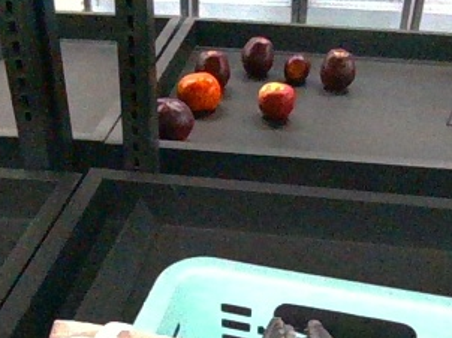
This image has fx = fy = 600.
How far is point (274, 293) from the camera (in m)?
0.457
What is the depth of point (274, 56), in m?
1.571
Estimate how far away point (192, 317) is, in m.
0.472
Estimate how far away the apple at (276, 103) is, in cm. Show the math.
Physical size ≈ 7.5 cm
Endpoints: (276, 83), (276, 120)
Size in the image = 120 - 83 = 37 px
Depth = focal length × physical size / size in the image = 600 × 7.5 / 37 = 121.6 cm
